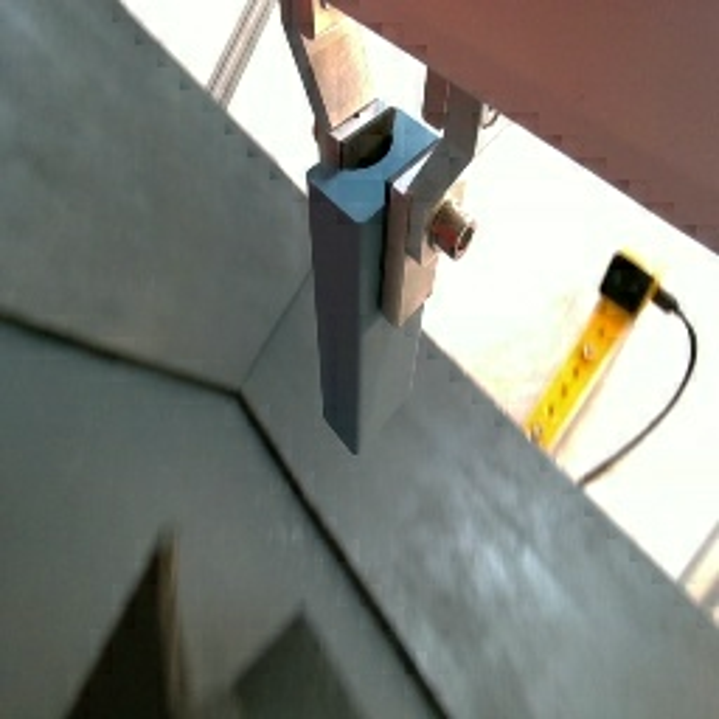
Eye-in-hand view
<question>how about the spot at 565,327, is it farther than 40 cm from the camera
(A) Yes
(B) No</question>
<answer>(A) Yes</answer>
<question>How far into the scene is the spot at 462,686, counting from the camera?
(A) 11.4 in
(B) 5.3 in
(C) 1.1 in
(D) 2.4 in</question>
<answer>(A) 11.4 in</answer>
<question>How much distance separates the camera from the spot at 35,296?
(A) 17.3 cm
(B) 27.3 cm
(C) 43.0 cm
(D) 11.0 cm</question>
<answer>(B) 27.3 cm</answer>
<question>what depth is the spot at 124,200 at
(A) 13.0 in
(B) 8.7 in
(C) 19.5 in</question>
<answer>(A) 13.0 in</answer>
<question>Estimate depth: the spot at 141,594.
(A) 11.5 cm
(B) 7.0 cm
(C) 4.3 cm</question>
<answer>(A) 11.5 cm</answer>
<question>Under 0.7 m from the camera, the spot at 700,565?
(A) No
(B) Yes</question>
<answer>(B) Yes</answer>
